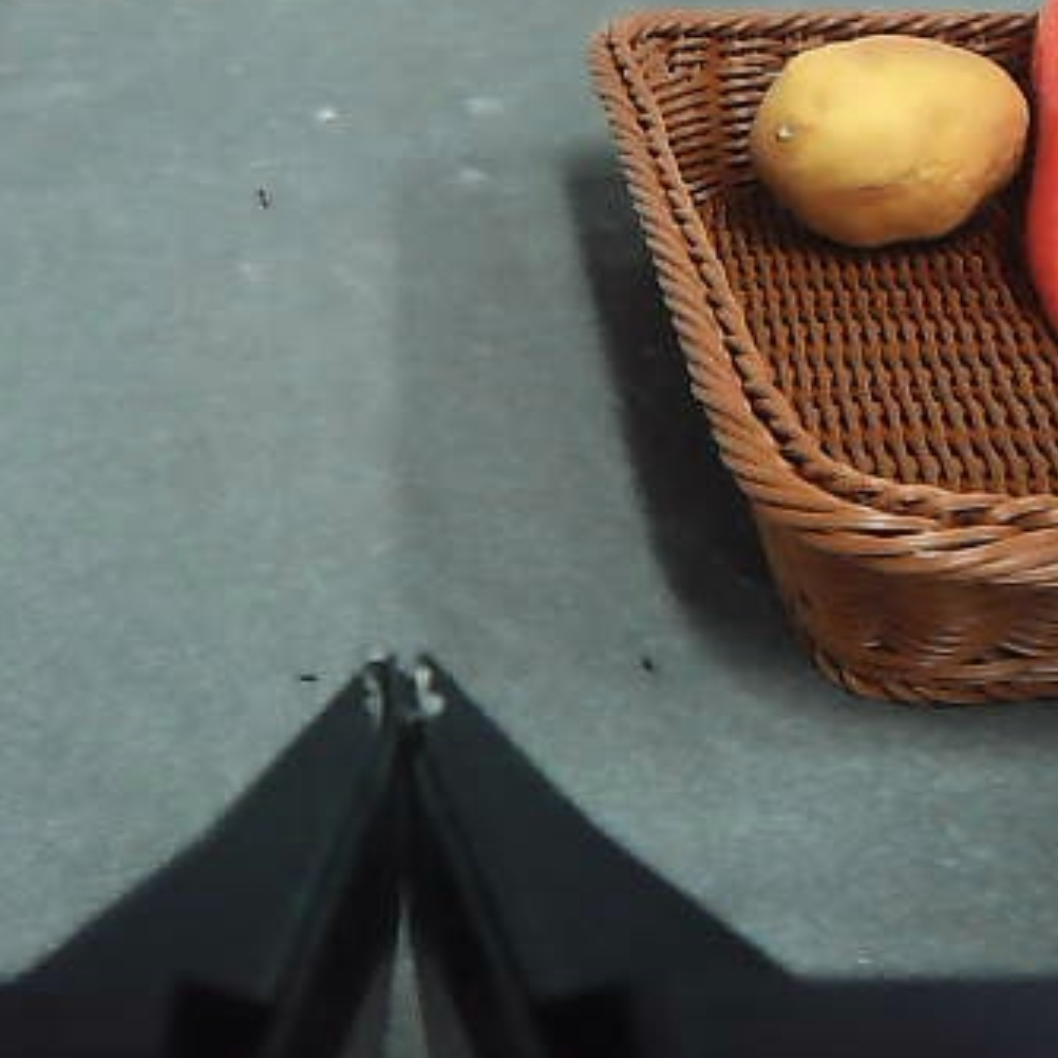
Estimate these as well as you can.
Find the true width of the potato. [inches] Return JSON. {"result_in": 3.2}
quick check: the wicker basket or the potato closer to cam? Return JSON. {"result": "wicker basket"}
